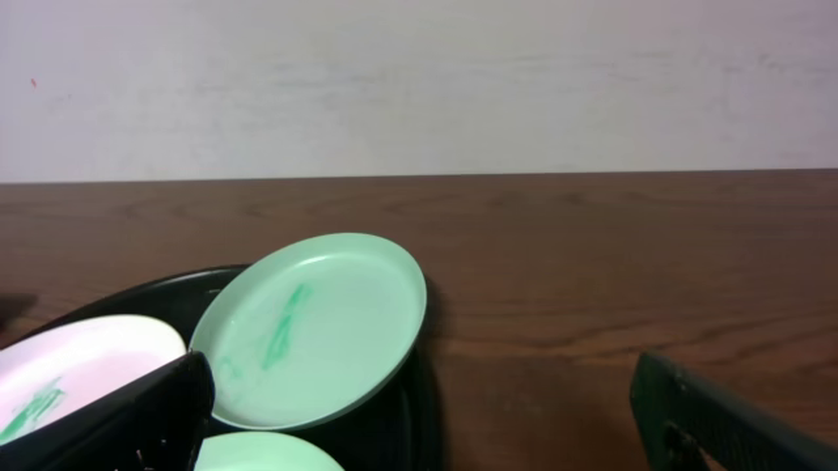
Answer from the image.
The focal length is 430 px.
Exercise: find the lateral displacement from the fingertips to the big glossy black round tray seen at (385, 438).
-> Left: 0.019 metres.
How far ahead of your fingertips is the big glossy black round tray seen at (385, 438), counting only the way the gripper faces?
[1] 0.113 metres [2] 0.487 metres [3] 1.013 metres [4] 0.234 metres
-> [1] 0.113 metres
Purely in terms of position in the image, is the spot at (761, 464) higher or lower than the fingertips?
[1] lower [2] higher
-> [1] lower
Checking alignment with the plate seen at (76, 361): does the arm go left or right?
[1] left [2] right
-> [1] left
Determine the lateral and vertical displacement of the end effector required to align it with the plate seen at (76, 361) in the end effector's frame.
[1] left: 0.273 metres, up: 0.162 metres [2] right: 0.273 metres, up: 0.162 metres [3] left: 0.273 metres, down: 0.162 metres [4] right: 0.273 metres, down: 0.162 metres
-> [3] left: 0.273 metres, down: 0.162 metres
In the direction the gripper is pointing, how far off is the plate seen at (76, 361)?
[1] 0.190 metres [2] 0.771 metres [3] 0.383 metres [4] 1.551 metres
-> [1] 0.190 metres
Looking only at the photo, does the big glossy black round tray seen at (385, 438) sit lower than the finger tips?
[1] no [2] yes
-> [2] yes
